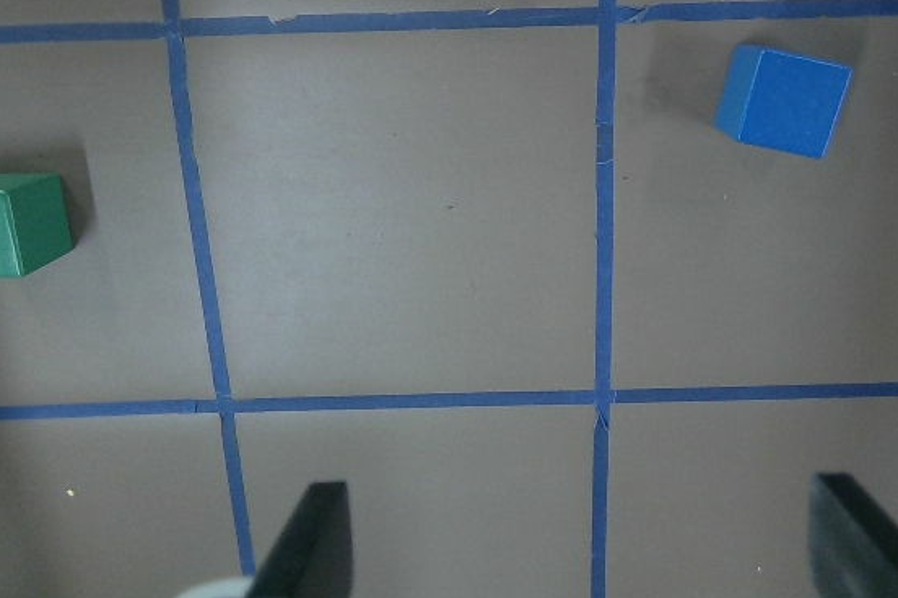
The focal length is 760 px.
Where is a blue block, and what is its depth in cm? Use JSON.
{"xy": [784, 103], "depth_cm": 39.0}
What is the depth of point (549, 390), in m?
0.491
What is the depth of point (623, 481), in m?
0.509
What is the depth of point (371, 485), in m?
0.510
